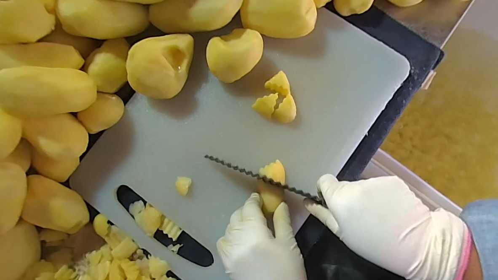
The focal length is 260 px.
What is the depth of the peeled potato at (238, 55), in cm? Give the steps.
Opposite edges: (205, 55), (262, 55)
True size ≈ 7.0 cm
Size in the image = 262 - 205 = 57 px
Distance from the camera = focal length · true size / size in the image = 260 · 7.0 / 57 = 31.9 cm
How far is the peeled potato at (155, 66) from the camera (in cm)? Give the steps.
Opposite edges: (125, 65), (190, 64)
True size ≈ 7.9 cm
Size in the image = √((190 - 125)² + (65 - 64)²) = 65 px
Distance from the camera = focal length · true size / size in the image = 260 · 7.9 / 65 = 31.6 cm
